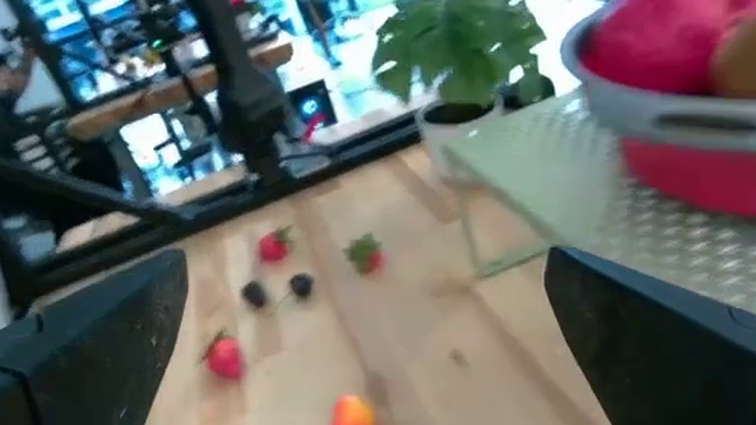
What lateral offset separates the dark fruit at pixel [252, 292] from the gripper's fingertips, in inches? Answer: left 3.7 inches
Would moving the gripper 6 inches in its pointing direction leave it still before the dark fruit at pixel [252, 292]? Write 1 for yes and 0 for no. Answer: 1
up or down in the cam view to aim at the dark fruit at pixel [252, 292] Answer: down
